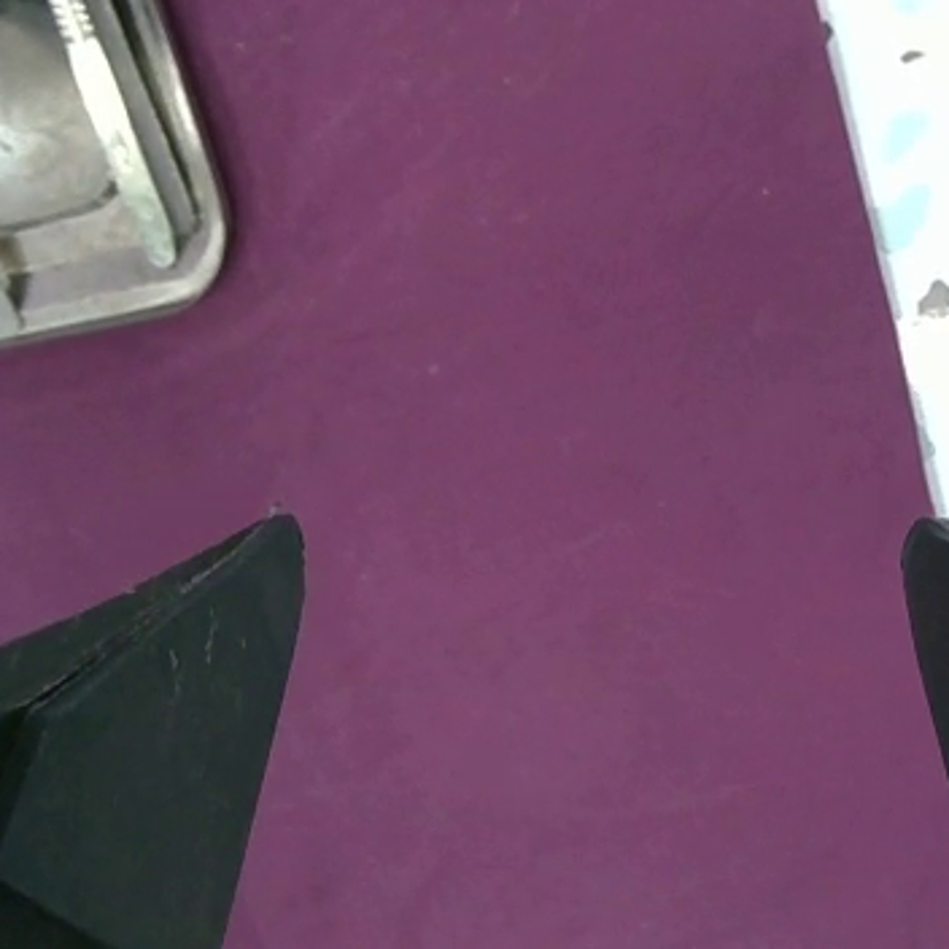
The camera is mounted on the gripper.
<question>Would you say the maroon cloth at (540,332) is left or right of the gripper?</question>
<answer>Left</answer>
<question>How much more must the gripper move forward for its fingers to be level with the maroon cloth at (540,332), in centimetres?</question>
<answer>13.8 centimetres</answer>
